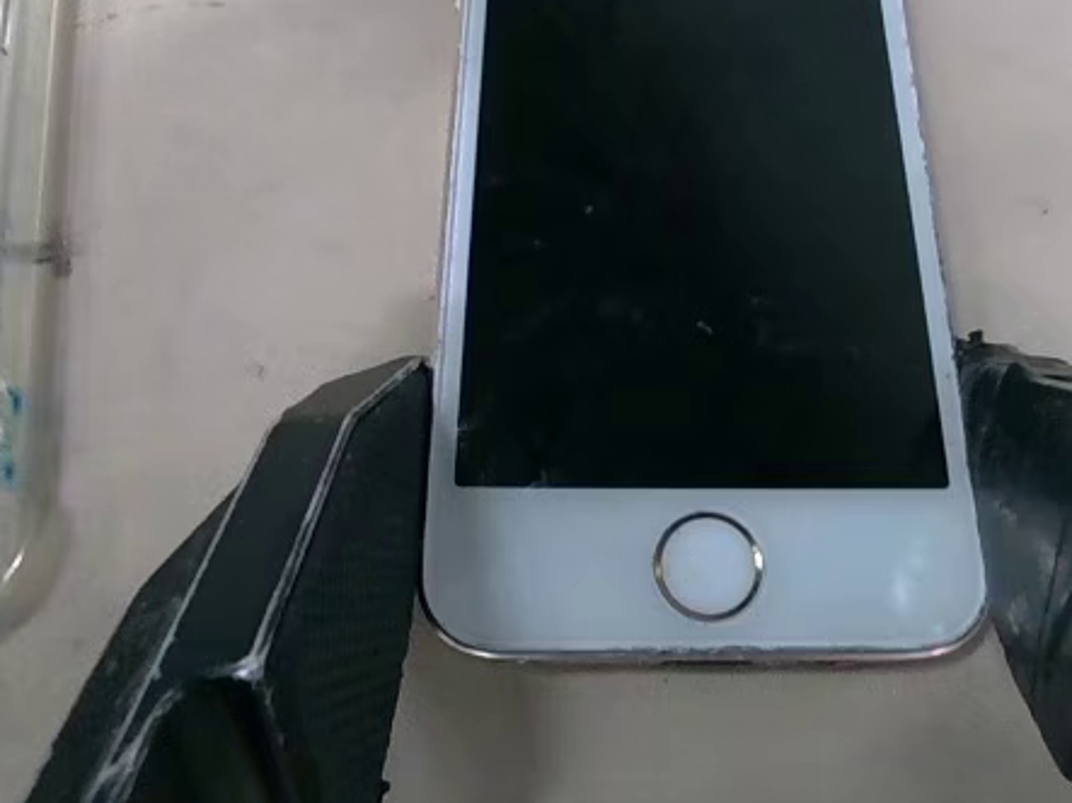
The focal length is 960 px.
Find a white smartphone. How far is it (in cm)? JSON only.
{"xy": [695, 451], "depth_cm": 9.4}
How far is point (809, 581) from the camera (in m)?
0.09
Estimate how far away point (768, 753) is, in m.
0.09
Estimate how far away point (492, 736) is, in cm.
9.3
